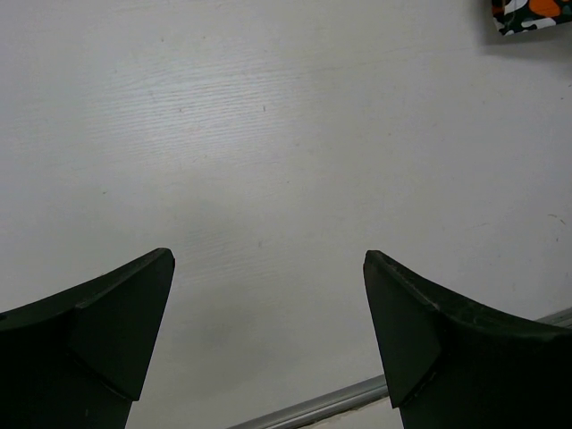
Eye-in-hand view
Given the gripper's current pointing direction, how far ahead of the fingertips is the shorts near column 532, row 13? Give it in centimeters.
34.0 centimeters.
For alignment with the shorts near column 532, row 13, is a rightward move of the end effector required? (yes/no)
Yes
